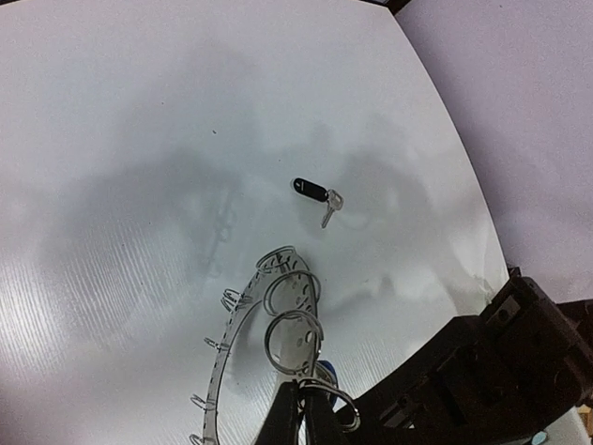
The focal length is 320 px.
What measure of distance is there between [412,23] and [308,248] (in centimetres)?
65.5

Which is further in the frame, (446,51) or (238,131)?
(446,51)

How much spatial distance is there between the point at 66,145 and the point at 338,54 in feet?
1.420

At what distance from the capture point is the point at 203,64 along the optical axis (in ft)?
1.201

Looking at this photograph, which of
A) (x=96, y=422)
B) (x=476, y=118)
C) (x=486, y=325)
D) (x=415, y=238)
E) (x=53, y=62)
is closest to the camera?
(x=486, y=325)

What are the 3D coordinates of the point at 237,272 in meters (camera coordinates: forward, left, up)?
(0.329, 0.061, -0.052)

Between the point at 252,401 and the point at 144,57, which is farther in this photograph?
the point at 144,57

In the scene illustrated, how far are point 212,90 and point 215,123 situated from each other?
0.048 metres

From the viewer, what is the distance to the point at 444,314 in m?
0.467

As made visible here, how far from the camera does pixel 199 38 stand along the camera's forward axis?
37.2 centimetres

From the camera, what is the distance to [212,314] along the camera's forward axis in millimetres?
306

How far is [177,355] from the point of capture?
0.916 feet

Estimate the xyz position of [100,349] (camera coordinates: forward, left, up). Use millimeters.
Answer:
(245, 181, -118)

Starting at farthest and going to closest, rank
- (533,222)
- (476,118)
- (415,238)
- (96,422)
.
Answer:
(476,118) > (533,222) > (415,238) > (96,422)

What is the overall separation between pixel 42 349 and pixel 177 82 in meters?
0.327

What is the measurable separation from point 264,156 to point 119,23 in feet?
0.889

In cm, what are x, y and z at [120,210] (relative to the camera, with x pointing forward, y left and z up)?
(28.5, 17.3, 1.2)

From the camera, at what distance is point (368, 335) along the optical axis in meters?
0.388

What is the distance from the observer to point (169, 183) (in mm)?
315

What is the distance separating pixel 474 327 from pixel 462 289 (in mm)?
437

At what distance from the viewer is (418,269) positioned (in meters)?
0.458

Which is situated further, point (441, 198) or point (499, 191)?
point (499, 191)

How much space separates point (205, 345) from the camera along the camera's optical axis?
0.967ft
